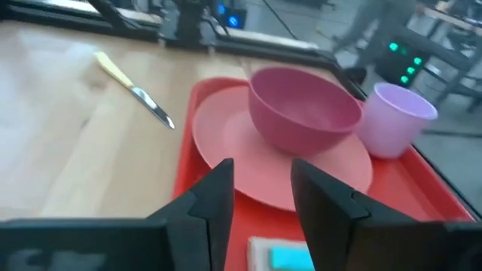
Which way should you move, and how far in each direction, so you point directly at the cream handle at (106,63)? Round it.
To aim the arm at the cream handle at (106,63), jog it 23 cm left and 2 cm up.
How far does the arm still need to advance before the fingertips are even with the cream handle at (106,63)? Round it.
The approach-axis offset between the TCP and the cream handle at (106,63) is 32 cm.
